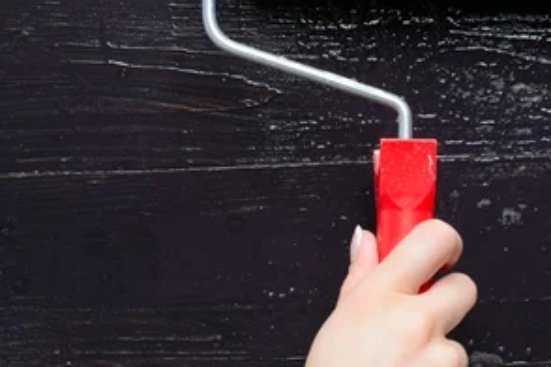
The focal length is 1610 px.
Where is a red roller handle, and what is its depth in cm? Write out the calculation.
Pixel: (403, 188)
Opposite edges: (383, 259), (413, 139)
Apparent span = √((413 - 383)² + (259 - 139)²) = 124 px
True span ≈ 5.6 cm
Depth = focal length × true span / apparent span = 1610 × 5.6 / 124 = 72.7 cm
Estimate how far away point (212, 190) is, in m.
0.805
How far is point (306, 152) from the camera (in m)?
0.806
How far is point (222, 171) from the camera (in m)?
0.805
